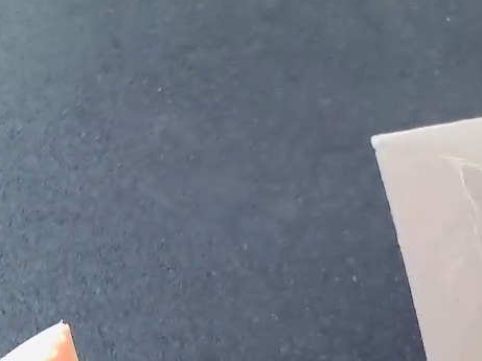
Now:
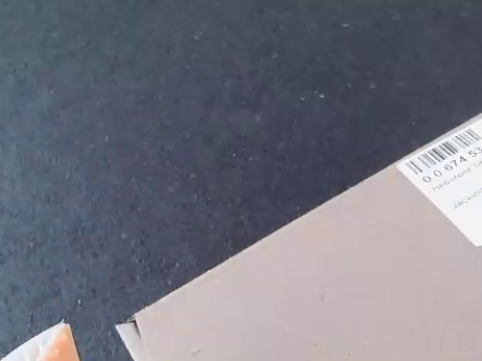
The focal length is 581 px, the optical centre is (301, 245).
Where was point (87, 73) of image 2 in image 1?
[341, 200]
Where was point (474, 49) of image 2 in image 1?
out of view
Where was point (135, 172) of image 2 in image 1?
[377, 322]
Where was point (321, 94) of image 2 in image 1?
out of view
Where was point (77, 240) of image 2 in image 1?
out of view
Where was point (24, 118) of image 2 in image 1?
[262, 219]
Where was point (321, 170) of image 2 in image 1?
out of view
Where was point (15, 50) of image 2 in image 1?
[256, 134]
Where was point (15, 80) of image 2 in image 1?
[254, 169]
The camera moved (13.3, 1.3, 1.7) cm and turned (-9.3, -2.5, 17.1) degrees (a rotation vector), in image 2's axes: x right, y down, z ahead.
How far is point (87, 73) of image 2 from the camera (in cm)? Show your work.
Same point in image 1: (341, 200)
Lens distortion: too large to triangulate
Estimated depth ≈ 27.7 cm
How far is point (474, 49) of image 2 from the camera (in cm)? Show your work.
Same point in image 1: out of view, so can't triangulate
Estimated depth ≈ 27.7 cm
